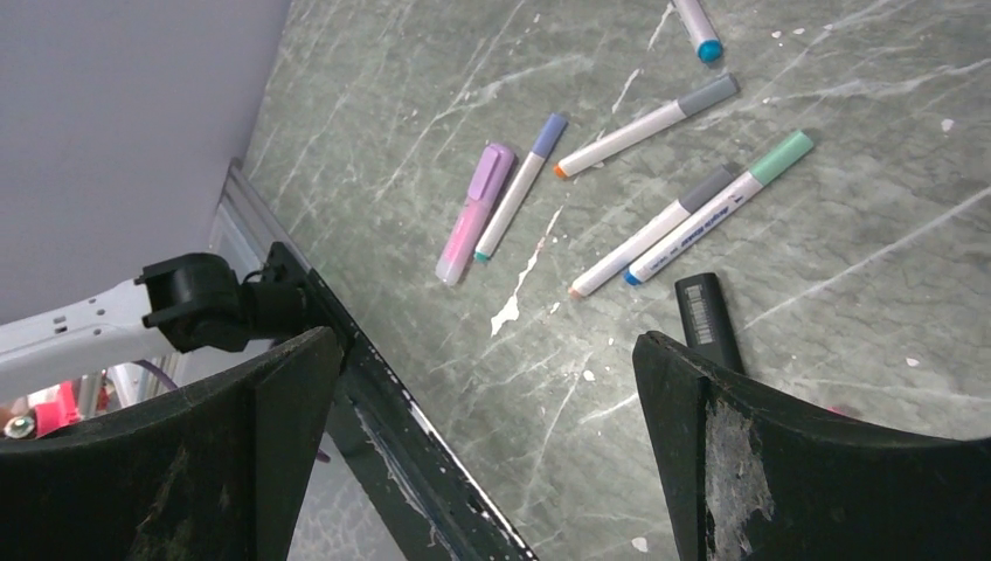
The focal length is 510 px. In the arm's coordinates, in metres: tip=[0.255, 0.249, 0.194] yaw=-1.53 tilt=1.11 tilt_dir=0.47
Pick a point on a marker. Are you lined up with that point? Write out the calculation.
Marker: pixel (792, 149)
Going straight down, the gripper lands at: (706, 331)
Offset right in the image ≈ 0.051 m
Offset up in the image ≈ 0.093 m
Image right, in the arm's axes = (cos(yaw), sin(yaw)) = (cos(-1.53), sin(-1.53)) = (0.041, -0.999)
Image up, in the arm's axes = (-sin(yaw), cos(yaw)) = (0.999, 0.041)
Move = offset right × image right + offset up × image up = 0.051 × (0.041, -0.999) + 0.093 × (0.999, 0.041) = (0.095, -0.047) m
Goal = tip + move = (0.255, 0.249) + (0.095, -0.047) = (0.350, 0.202) m
Distance to move = √(0.095² + (-0.047)²) = 0.106 m
Lined up (within 0.02 m)? 0.106 ≥ 0.02, so no
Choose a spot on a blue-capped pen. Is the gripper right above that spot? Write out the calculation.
Blue-capped pen: pixel (555, 123)
Going straight down, the gripper lands at: (706, 331)
Offset right in the image ≈ -0.094 m
Offset up in the image ≈ 0.143 m
Image right, in the arm's axes = (cos(yaw), sin(yaw)) = (cos(-1.53), sin(-1.53)) = (0.041, -0.999)
Image up, in the arm's axes = (-sin(yaw), cos(yaw)) = (0.999, 0.041)
Move = offset right × image right + offset up × image up = -0.094 × (0.041, -0.999) + 0.143 × (0.999, 0.041) = (0.139, 0.100) m
Goal = tip + move = (0.255, 0.249) + (0.139, 0.100) = (0.394, 0.349) m
Distance to move = √(0.139² + 0.100²) = 0.171 m
Lined up (within 0.02 m)? 0.171 ≥ 0.02, so no
